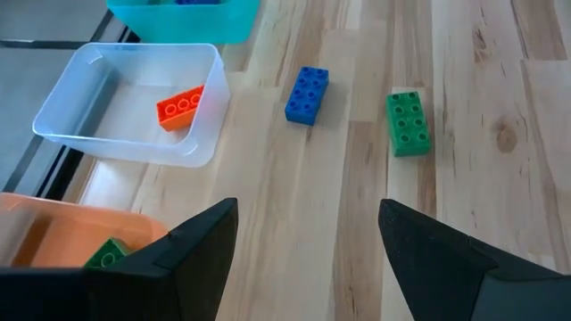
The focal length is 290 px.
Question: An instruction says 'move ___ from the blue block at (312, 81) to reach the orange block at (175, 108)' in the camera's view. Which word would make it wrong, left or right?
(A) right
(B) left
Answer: A

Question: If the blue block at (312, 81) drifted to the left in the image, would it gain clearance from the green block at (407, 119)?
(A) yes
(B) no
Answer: A

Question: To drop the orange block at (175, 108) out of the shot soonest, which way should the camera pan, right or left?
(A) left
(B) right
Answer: B

